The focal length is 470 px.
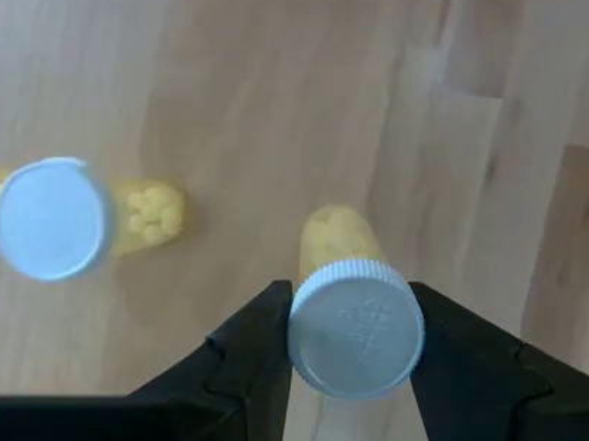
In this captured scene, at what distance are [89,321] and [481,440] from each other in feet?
0.469

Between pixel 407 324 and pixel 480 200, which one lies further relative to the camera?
pixel 480 200

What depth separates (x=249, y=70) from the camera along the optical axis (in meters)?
0.157

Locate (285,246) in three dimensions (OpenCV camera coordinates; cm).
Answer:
(-0.3, 0.9, 16.0)

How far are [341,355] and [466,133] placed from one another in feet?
0.792

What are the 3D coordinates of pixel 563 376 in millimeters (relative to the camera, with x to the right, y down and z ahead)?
(37, 21, 63)

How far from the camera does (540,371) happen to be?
0.065m

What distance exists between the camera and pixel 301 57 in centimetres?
15.5

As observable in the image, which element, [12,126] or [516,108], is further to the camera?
[516,108]

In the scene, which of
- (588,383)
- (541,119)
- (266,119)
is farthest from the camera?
(541,119)

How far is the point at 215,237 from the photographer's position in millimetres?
163

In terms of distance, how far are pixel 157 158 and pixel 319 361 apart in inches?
4.05

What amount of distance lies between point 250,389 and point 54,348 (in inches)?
5.53

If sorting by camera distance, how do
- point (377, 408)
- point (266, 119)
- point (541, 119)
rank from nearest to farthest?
point (266, 119)
point (541, 119)
point (377, 408)

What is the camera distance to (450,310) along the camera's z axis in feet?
0.289

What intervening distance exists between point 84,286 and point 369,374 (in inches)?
4.75

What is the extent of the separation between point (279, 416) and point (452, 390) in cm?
3.0

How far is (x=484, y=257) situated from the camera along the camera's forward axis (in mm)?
295

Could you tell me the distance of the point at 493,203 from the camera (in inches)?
11.52

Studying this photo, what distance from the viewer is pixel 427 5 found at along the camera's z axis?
0.291 meters

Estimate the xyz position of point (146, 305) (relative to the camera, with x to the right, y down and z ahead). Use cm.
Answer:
(-5.1, 3.0, 16.7)

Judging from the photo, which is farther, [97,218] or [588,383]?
[97,218]

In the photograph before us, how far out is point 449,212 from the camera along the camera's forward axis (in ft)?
0.972
